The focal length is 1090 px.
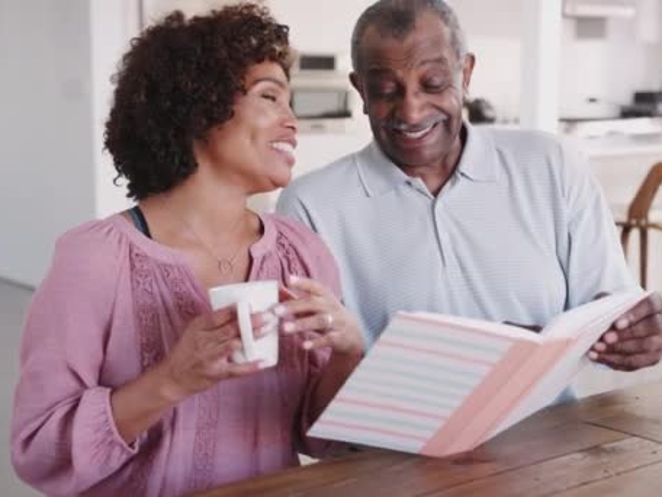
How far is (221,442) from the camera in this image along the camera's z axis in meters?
1.51

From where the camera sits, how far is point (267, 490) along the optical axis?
50.3 inches

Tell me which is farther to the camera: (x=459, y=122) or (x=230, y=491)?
(x=459, y=122)

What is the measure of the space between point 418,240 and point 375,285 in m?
0.11

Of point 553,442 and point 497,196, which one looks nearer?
point 553,442

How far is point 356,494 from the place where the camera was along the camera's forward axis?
127cm

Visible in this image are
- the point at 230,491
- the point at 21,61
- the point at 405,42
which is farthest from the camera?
the point at 21,61

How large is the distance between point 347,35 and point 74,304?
17.6 ft

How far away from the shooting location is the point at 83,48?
584 cm

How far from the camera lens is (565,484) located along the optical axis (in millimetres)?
1312

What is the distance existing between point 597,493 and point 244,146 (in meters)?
0.67

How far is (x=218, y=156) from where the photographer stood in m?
1.55

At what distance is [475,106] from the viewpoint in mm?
7970

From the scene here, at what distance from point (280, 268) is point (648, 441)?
573 millimetres

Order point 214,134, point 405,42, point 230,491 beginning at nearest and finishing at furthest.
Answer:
point 230,491 → point 214,134 → point 405,42

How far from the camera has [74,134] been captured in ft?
19.9

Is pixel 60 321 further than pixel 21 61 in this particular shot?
No

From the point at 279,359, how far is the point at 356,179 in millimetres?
492

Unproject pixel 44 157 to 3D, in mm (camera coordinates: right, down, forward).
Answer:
(-1694, -536, 6446)

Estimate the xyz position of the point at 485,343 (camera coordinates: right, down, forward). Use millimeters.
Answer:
(174, 107, 1224)

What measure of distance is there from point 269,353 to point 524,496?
0.35 metres

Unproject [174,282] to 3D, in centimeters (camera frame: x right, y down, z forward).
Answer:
(-22, 5, 152)

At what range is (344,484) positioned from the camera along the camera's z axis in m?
1.30
